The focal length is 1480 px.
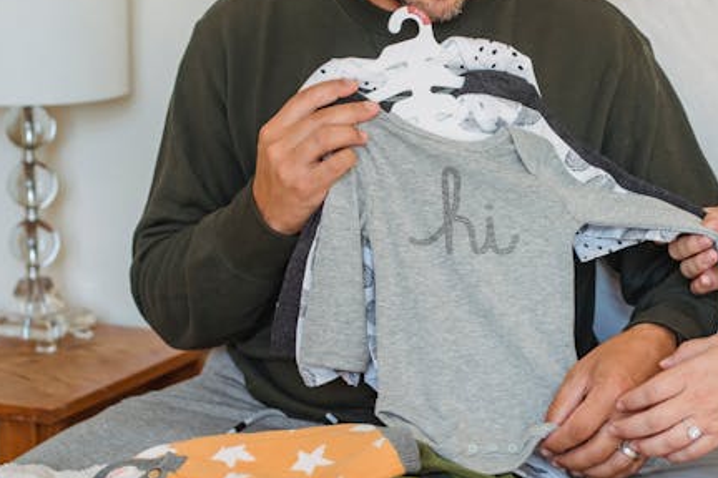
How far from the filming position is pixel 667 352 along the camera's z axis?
1.64 meters

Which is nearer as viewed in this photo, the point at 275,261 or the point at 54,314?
the point at 275,261

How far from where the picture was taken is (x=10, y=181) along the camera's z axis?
8.10ft

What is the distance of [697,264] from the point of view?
167 centimetres

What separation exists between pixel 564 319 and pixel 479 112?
25cm

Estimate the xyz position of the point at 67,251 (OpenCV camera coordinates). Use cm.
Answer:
(-51, 2, 266)

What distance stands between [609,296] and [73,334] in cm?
100

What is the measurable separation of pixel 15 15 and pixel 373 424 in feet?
3.00

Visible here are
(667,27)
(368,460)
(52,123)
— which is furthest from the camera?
(52,123)

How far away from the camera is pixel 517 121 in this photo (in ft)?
5.45

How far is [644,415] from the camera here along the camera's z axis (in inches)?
58.5

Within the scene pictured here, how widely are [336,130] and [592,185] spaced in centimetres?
31

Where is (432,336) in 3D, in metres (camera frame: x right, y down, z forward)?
(0.08, 0.11, 1.63)

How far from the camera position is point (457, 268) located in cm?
164

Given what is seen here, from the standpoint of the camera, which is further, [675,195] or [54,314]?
[54,314]

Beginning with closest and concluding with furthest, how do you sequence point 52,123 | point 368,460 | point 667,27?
1. point 368,460
2. point 667,27
3. point 52,123

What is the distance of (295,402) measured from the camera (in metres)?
1.81

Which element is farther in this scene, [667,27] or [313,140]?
[667,27]

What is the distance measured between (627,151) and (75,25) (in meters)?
0.95

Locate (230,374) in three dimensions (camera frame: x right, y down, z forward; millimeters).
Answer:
(-166, 175, 1933)

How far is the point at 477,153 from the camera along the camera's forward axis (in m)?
1.65

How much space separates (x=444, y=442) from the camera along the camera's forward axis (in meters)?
1.60

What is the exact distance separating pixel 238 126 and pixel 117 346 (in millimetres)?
748
